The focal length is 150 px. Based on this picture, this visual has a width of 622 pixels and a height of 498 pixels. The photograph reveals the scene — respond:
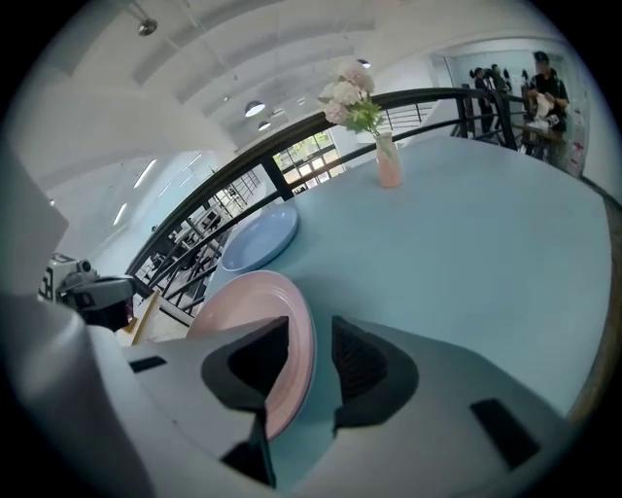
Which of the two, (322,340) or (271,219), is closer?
(322,340)

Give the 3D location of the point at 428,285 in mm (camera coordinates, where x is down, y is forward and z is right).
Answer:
(50, 147, 144)

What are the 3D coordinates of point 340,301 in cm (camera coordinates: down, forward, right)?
(7.7, 18.9, 4.1)

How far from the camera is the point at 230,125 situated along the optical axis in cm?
410.7

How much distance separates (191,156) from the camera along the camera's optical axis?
320.0cm

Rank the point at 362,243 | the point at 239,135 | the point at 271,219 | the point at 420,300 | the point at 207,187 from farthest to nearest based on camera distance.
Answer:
the point at 239,135 > the point at 207,187 > the point at 271,219 > the point at 362,243 > the point at 420,300

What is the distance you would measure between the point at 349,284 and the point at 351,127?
0.308 metres

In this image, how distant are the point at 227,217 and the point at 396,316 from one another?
3803mm

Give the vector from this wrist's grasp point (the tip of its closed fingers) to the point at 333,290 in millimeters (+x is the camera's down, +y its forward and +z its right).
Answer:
(14, 99, 41)

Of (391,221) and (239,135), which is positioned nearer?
(391,221)

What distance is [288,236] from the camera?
329 mm

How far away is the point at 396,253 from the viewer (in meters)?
0.203

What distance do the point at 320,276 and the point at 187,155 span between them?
5262 mm

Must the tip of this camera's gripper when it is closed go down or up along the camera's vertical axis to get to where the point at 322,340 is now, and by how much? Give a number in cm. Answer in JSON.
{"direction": "down", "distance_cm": 6.4}

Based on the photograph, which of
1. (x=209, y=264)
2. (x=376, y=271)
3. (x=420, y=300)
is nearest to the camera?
(x=420, y=300)

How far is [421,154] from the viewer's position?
1.373ft

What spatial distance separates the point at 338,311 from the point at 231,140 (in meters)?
6.731

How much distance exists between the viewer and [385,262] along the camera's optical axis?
201mm

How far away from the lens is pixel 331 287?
21.1 centimetres

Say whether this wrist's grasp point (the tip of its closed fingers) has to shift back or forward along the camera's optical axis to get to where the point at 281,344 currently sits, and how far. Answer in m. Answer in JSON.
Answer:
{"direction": "back", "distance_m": 0.021}

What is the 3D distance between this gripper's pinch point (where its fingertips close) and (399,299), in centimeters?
12.5

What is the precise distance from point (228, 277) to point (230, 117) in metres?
6.253

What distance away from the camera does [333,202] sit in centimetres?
40.6

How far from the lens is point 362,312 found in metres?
0.164

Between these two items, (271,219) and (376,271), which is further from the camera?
(271,219)

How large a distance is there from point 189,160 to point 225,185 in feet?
15.360

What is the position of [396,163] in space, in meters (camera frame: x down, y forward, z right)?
(-0.197, 0.302, 0.210)
